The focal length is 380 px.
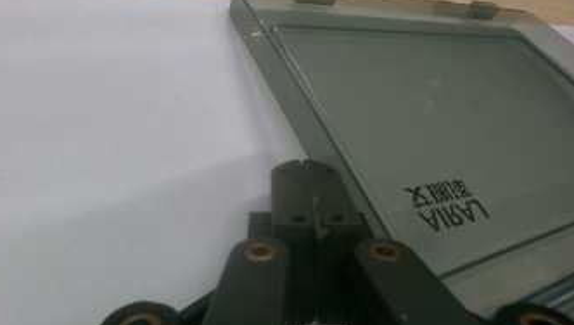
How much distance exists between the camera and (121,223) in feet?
0.304

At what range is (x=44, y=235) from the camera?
84mm

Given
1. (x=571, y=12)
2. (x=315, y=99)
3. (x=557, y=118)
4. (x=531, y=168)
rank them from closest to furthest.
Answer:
(x=315, y=99) → (x=531, y=168) → (x=557, y=118) → (x=571, y=12)

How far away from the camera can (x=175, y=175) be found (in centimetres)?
10.5

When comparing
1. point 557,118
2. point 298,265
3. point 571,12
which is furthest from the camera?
point 571,12

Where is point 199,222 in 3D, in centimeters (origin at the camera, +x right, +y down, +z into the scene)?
(-2.4, 1.6, 10.1)

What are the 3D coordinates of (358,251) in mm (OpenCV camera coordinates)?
(13, 16, 68)

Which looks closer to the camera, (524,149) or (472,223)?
(472,223)

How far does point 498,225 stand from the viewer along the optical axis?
12.5 cm

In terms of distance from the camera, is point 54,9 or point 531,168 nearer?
point 54,9

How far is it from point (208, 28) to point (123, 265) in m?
0.088

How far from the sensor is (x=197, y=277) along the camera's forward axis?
94 mm

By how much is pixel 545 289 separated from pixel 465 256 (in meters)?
0.028

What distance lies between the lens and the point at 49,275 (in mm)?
81

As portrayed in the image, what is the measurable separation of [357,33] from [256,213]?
11.7cm

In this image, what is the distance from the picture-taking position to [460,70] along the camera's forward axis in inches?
7.43

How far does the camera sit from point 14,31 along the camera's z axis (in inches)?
4.20

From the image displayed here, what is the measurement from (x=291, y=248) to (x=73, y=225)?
2.14 inches

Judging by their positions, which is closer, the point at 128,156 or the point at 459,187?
the point at 128,156

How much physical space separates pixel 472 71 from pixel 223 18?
0.419 ft

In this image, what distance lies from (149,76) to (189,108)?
25mm

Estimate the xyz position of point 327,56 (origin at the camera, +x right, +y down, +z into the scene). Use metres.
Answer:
(0.016, -0.042, 0.152)

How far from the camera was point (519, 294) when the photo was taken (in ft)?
0.354
